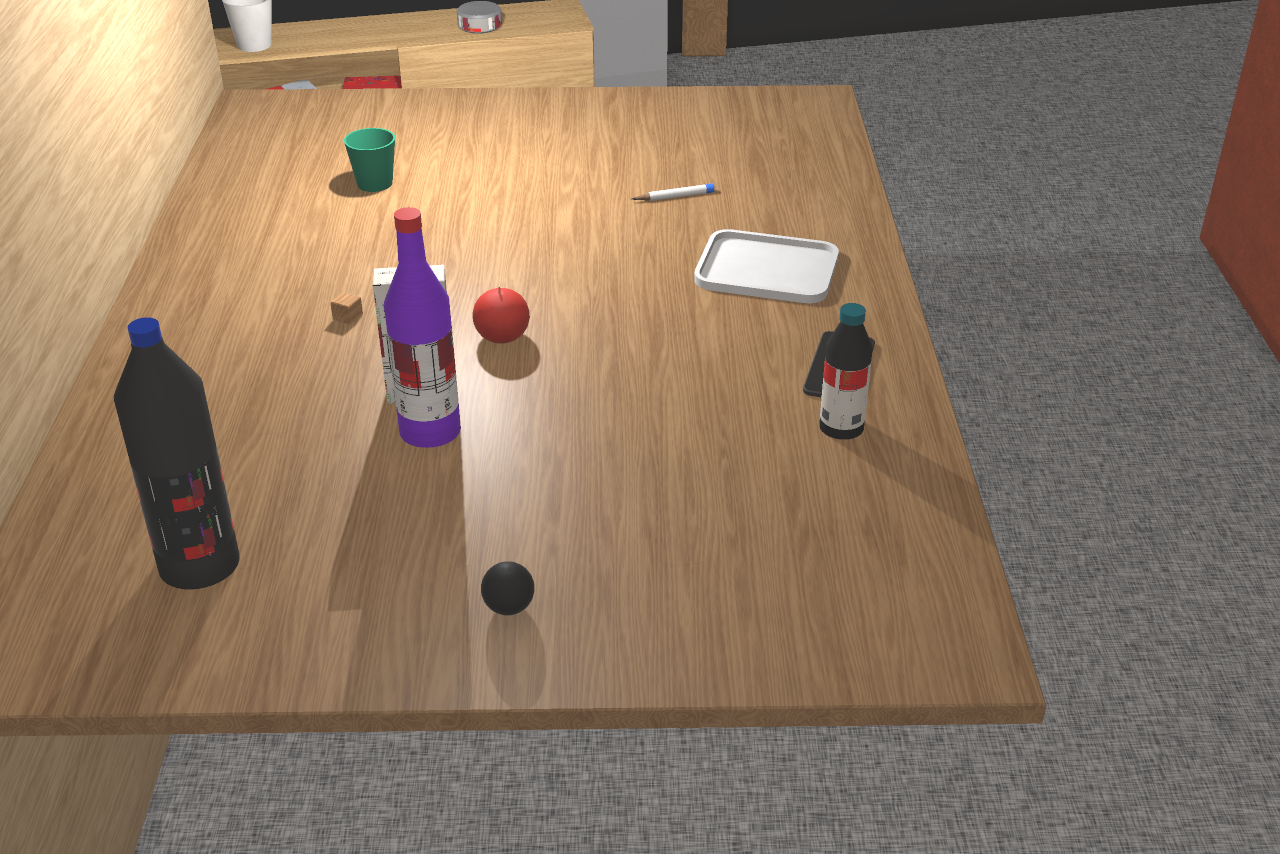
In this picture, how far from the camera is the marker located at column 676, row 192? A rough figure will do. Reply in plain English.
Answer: The picture puts the marker located at column 676, row 192 at a depth of 8 feet.
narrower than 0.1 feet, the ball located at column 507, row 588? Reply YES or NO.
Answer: NO.
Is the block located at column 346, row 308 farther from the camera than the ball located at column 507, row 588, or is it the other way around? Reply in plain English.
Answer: Ranking the block located at column 346, row 308 and the ball located at column 507, row 588 by depth, the farther comes out as the block.
